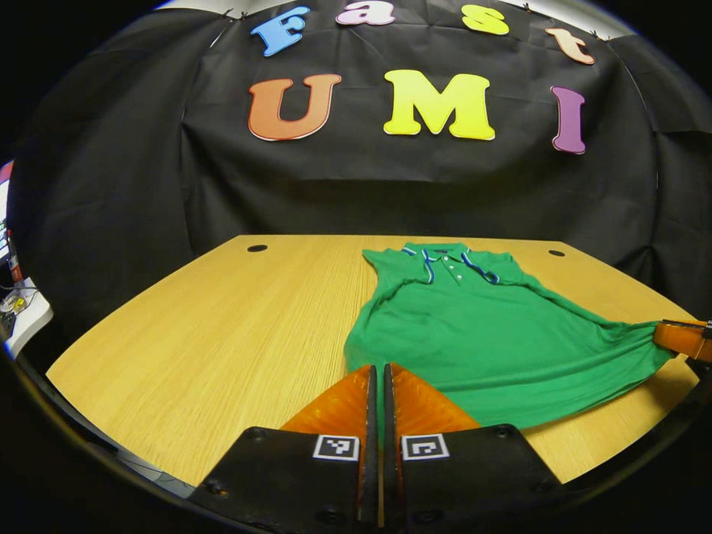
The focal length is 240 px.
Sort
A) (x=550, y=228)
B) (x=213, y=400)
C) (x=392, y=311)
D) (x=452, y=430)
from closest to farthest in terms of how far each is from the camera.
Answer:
(x=452, y=430) < (x=213, y=400) < (x=392, y=311) < (x=550, y=228)

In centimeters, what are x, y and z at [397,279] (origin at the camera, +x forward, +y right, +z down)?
(36.2, 6.3, 2.2)

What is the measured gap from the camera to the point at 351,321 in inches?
11.22

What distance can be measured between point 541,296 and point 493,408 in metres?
0.246

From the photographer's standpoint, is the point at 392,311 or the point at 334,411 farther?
the point at 392,311

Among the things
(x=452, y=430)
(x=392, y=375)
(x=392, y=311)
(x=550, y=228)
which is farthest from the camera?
(x=550, y=228)

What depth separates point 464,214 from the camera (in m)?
0.615

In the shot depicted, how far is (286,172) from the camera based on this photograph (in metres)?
0.607

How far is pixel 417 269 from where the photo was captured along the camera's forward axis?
397 mm

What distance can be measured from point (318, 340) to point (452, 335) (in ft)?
0.493

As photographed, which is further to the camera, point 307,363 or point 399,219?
point 399,219

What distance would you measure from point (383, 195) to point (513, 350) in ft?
1.766

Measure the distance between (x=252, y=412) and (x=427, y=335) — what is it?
0.656 ft

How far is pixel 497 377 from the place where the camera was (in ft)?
0.537

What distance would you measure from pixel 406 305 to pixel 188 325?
0.315 metres

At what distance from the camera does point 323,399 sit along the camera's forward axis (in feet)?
0.296

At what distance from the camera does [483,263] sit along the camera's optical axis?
0.406m

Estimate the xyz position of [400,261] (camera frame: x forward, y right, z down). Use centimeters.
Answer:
(43.2, 8.1, -1.2)

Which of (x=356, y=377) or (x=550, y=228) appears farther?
(x=550, y=228)

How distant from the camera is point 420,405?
3.24 inches

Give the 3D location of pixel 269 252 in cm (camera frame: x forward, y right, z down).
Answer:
(52.5, -20.1, -3.8)

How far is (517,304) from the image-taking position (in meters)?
0.276
